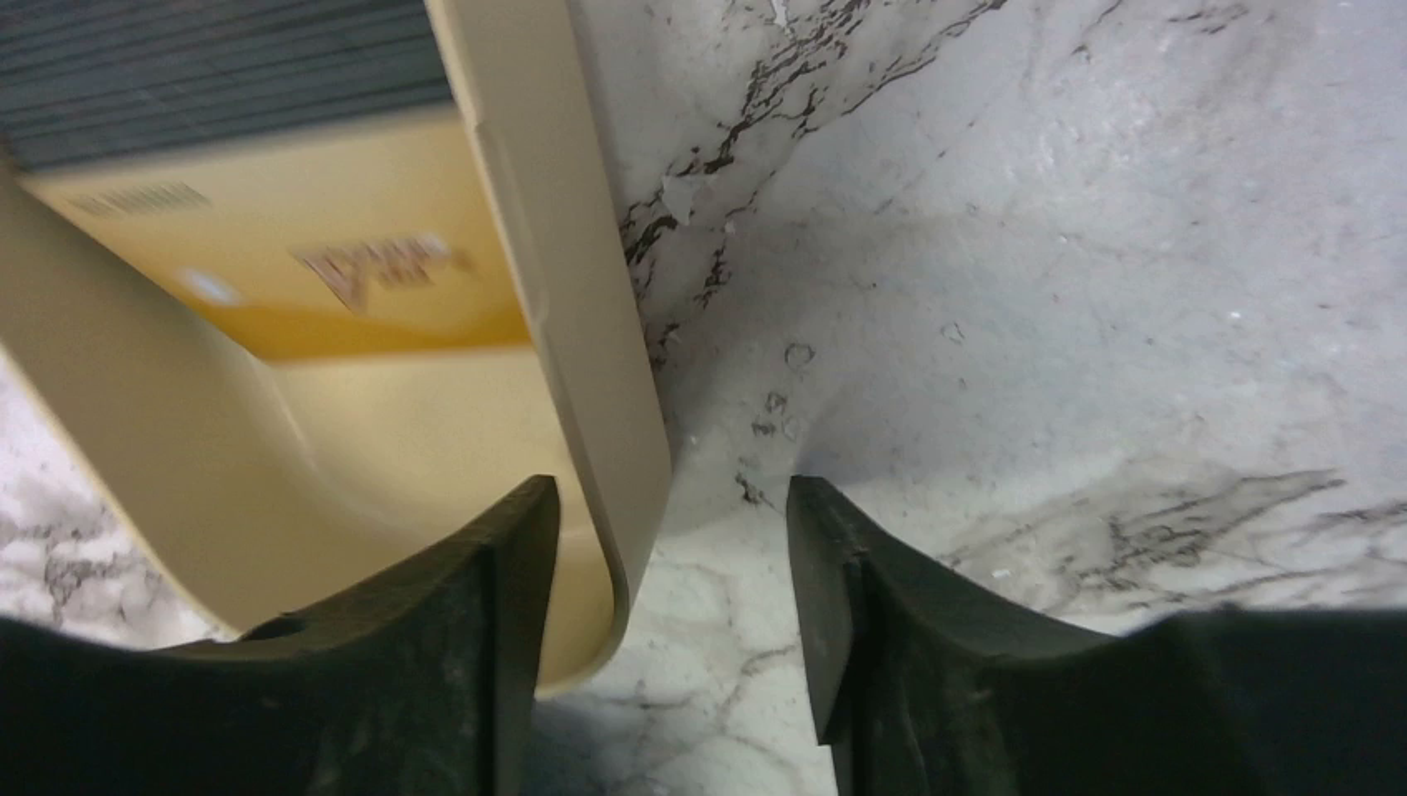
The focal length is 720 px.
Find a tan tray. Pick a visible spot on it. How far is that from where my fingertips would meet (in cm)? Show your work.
Where the fingertips would meet: at (675, 491), depth: about 14.9 cm
Tan tray: at (286, 471), depth: about 16.6 cm
Ahead = object depth - fingertip depth = 16.6 - 14.9 = 1.7 cm
Right of the fingertips: about -9.1 cm
Down from the fingertips: about -0.2 cm
Total distance = sqrt(ahead^2 + right^2 + down^2) = sqrt(1.7^2 + (-9.1)^2 + (-0.2)^2) = 9.3 cm
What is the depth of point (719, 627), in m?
0.185
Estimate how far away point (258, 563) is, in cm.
15.5
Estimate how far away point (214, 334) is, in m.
0.154
